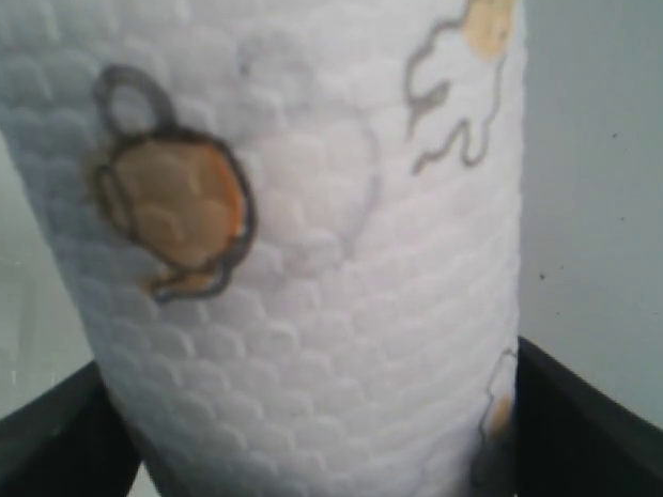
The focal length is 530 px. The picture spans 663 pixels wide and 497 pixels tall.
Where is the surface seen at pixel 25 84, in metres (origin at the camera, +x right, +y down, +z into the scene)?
(-0.030, -0.016, 0.052)

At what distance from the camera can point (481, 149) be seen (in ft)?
0.204

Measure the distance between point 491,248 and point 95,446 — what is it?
70mm

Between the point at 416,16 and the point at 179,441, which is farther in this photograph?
the point at 179,441

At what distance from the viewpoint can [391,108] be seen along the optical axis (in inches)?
2.09

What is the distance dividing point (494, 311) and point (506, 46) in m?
0.037

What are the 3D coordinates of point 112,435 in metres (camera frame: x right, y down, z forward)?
(-0.038, 0.032, 0.093)

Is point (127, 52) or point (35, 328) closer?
point (127, 52)

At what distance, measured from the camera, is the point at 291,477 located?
7.5 centimetres

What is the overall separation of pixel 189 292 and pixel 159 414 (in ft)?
0.081

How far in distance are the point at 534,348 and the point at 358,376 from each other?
5.7 centimetres

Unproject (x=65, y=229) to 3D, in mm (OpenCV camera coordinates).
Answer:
(-31, -2, 62)

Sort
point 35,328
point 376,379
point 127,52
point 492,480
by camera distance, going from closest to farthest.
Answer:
point 127,52 → point 376,379 → point 492,480 → point 35,328

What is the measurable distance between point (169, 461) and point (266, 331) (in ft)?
0.109

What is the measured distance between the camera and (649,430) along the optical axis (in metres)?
0.081

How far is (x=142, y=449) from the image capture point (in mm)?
87

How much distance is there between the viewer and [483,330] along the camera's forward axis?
7.6 cm

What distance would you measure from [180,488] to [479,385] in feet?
0.160

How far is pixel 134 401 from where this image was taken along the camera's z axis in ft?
0.256

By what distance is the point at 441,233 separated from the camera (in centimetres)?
6.3

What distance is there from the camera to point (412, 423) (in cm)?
7.5

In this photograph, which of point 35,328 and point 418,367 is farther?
point 35,328

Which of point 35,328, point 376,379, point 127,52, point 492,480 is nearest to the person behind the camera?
point 127,52
